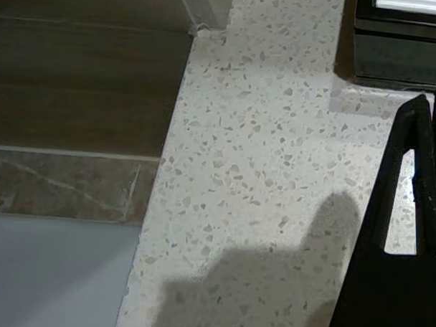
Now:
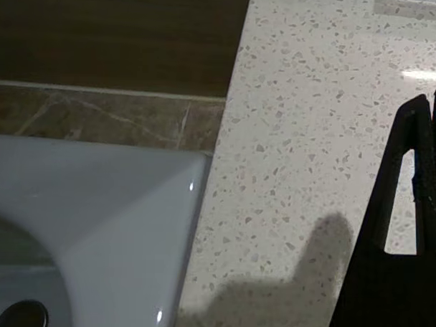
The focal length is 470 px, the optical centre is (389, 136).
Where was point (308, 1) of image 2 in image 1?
[250, 96]
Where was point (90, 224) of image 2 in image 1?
[15, 316]
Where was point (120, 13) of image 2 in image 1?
[42, 84]
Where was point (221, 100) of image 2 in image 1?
hidden
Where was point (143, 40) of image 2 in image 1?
[74, 108]
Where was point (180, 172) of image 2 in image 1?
[123, 251]
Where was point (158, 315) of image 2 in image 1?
out of view
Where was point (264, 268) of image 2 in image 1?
out of view
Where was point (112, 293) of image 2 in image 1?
out of view
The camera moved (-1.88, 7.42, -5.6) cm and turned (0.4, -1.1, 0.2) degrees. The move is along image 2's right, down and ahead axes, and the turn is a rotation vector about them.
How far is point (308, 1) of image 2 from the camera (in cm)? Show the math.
Match in image 1: (250, 96)
Lens distortion: small
Corrected for the turn = (250, 96) rotated by (-0.4, 1.1, -0.2) degrees = (260, 100)
Shift in y = 100 - 1 = 99 px
Pixels from centre = 100 - 136 = -36 px
Depth = (focal length * move down - pixels from centre * move ahead) / shift = (470 * 7.42 - (-36) * (-5.6)) / 99 = (3487.4 - 201.6) / 99 = 3285.8 / 99 = 33.2 cm
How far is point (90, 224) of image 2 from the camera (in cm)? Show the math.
Match in image 1: (15, 316)
Lens distortion: small
Corrected for the turn = (15, 316) rotated by (-0.4, 1.1, -0.2) degrees = (29, 318)
Shift in y = 318 - 224 = 94 px
Pixels from centre = 318 - 136 = 182 px
Depth = (focal length * move down - pixels from centre * move ahead) / shift = (470 * 7.42 - 182 * (-5.6)) / 94 = (3487.4 - (-1019.2)) / 94 = 4506.6 / 94 = 47.9 cm
